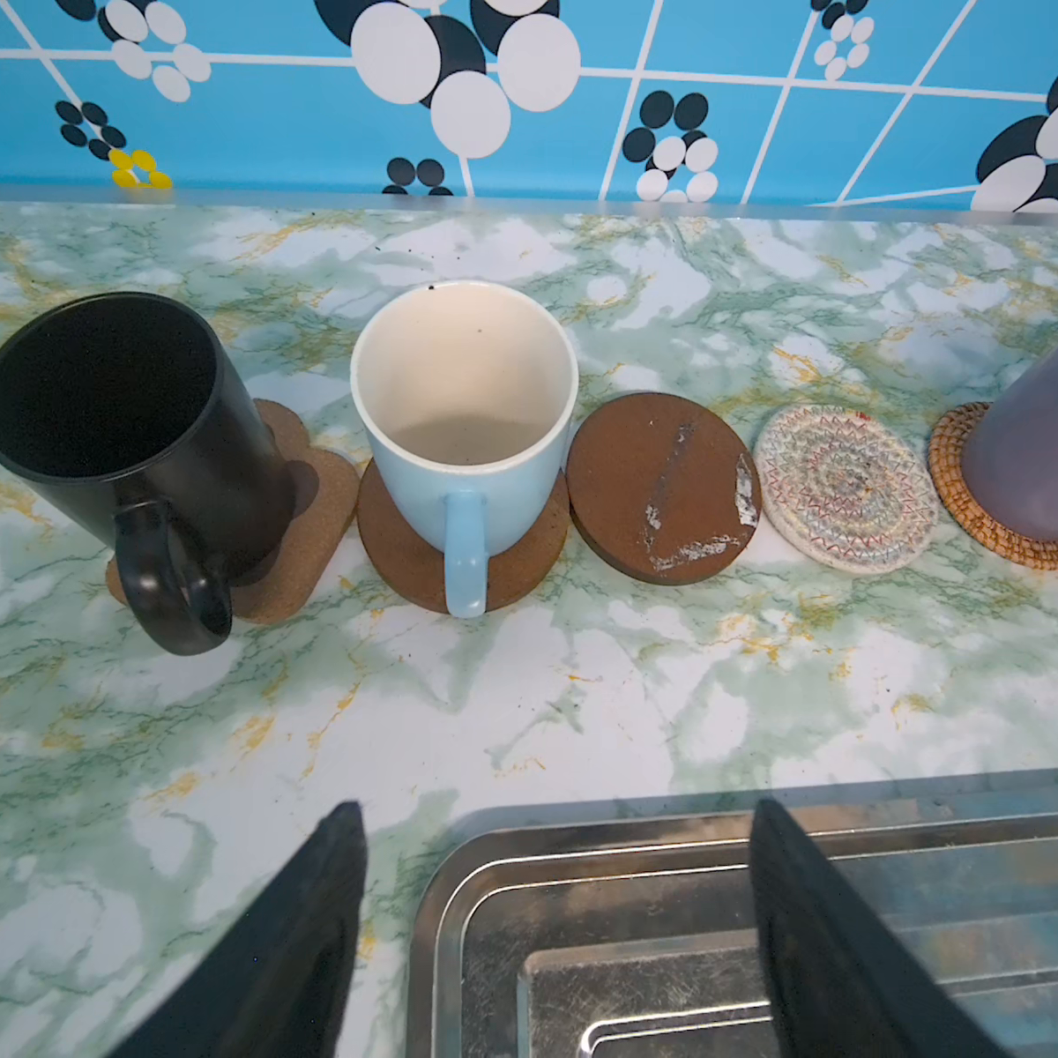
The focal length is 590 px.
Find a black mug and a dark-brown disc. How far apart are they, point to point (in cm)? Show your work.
Black mug: pixel (111, 412), depth ≈ 25.7 cm
Dark-brown disc: pixel (665, 485), depth ≈ 32.5 cm
Gap in the image plane ≈ 25.6 cm
Depth gap = 32.5 - 25.7 = 6.8 cm
Distance = sqrt(gap in the image plane^2 + depth gap^2) = sqrt(25.6^2 + 6.8^2) = 26.5 cm
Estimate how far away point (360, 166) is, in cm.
43.9
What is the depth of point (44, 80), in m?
0.374
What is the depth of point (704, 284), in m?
0.416
